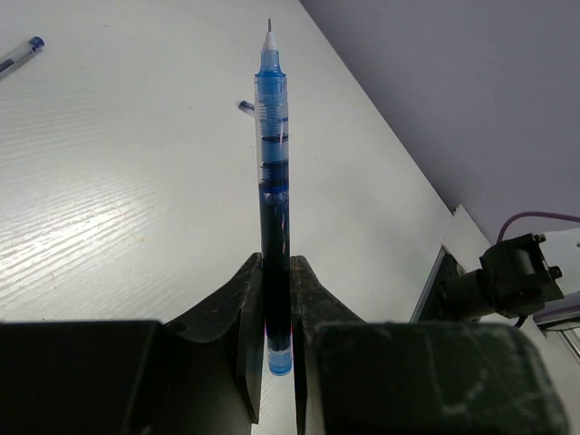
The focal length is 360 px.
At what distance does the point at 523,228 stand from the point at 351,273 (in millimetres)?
490

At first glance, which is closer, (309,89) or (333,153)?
(333,153)

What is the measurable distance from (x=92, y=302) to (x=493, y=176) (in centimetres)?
71.4

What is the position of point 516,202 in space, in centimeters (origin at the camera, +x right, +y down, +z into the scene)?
(43.9, -4.0, 69.0)

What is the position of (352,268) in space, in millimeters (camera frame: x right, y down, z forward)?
(70, 54, 418)

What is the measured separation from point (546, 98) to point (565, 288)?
0.37 meters

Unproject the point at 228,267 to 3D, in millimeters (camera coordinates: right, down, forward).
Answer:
(-55, 39, 307)

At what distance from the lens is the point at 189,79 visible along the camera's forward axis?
383 mm

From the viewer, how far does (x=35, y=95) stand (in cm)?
26.3

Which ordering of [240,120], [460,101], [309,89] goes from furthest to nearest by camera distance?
[460,101] → [309,89] → [240,120]

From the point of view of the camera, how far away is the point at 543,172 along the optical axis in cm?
64.5

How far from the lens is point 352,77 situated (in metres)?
0.69

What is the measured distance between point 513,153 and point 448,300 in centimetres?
34.5

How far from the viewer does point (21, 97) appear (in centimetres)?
25.6

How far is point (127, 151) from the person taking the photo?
0.961ft

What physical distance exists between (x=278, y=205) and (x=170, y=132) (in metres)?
0.26

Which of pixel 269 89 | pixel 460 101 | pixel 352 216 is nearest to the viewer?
pixel 269 89

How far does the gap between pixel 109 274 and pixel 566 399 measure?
81.9 cm

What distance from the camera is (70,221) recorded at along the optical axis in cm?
24.0

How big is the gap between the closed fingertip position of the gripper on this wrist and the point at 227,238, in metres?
0.18

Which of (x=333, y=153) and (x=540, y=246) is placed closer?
(x=540, y=246)

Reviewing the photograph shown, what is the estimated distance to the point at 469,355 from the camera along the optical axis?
1.26 inches

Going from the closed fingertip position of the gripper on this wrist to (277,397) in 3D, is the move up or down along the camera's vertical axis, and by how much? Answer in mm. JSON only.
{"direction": "down", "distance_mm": 123}

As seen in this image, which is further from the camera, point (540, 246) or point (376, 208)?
point (376, 208)

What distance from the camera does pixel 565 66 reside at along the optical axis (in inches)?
22.44

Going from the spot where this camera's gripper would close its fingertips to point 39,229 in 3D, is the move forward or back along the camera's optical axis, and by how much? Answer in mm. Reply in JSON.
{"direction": "forward", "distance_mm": 77}

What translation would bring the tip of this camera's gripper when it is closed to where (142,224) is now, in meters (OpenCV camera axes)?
(-0.110, -0.015, 0.124)
